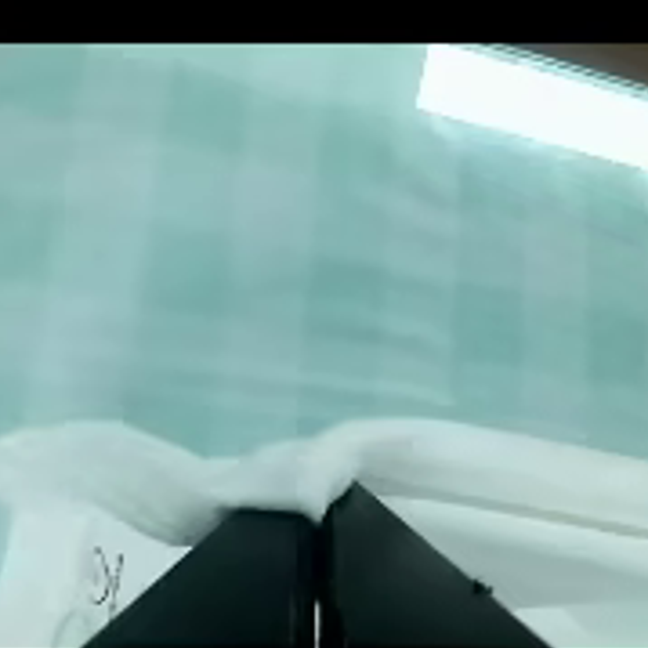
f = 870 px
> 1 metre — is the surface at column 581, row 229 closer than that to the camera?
yes
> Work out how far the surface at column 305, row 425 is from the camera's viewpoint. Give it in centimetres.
39.3 centimetres
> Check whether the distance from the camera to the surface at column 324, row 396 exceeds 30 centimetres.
yes
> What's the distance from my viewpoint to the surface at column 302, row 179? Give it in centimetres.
42.3 centimetres
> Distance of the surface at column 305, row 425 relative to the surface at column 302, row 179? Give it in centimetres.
12.0 centimetres
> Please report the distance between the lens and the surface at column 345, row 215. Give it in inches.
16.8 inches
